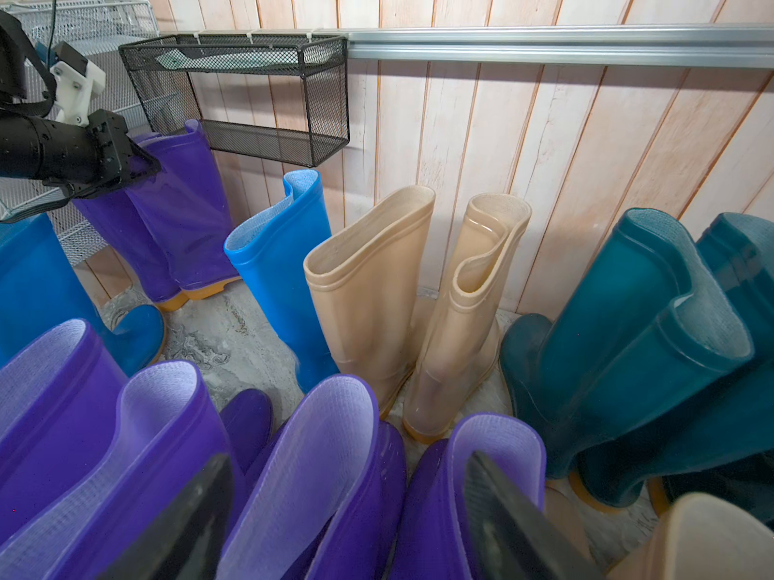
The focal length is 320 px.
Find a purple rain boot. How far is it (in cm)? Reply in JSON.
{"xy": [180, 202], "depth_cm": 47.8}
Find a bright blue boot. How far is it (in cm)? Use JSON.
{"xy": [6, 288], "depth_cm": 31.4}
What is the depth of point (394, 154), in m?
0.564
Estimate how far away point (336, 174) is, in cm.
64.6
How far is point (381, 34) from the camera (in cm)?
45.0
